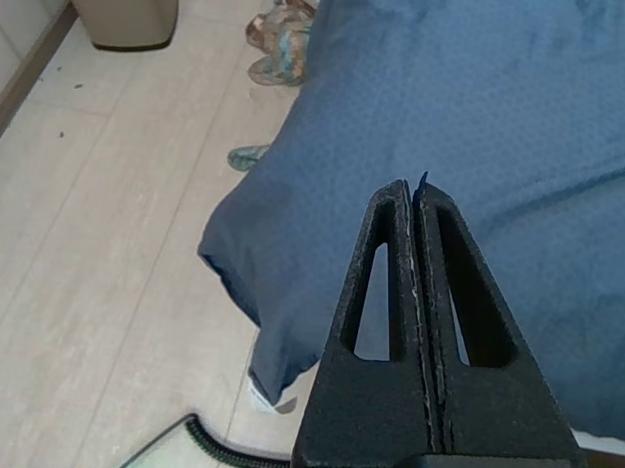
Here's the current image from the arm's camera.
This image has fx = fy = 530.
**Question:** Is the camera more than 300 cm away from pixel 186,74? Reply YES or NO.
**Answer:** NO

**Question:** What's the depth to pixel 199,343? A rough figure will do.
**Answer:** 98 cm

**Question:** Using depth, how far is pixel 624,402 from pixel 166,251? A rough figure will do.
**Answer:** 83 cm

